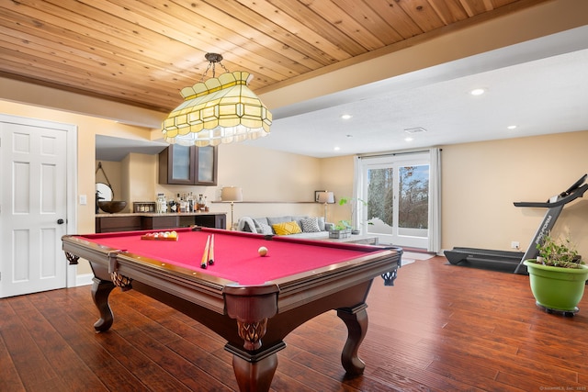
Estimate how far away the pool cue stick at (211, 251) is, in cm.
192.1
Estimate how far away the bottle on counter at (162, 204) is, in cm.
500.4
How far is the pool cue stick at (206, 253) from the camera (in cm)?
176.4
